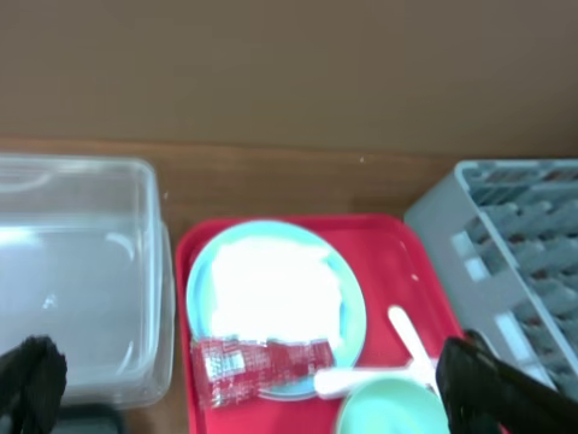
[INFO] the white napkin at (265, 286) camera depth: 16.5in.
[INFO] lateral move to align with the white napkin at (265, 286): Right: 0.6in.
